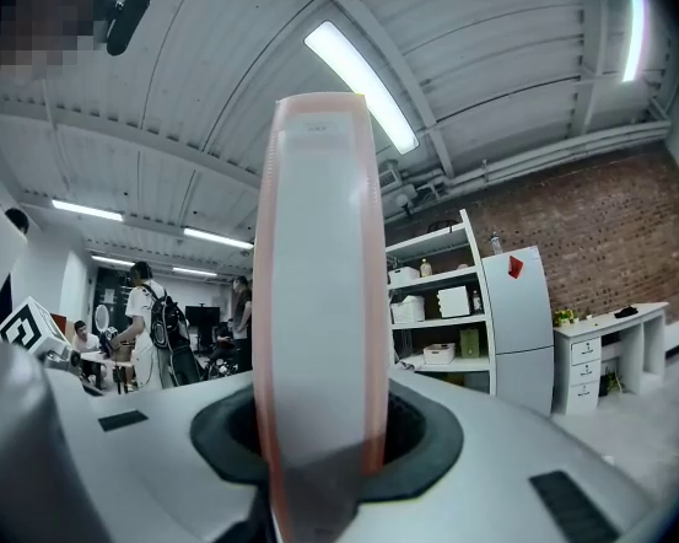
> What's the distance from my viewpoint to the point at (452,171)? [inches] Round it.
77
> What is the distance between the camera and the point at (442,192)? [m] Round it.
2.13
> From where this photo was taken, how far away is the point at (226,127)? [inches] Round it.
54
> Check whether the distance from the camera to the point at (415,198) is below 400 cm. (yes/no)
Yes.
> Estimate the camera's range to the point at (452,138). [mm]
1681
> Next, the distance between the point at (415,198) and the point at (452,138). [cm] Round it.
92
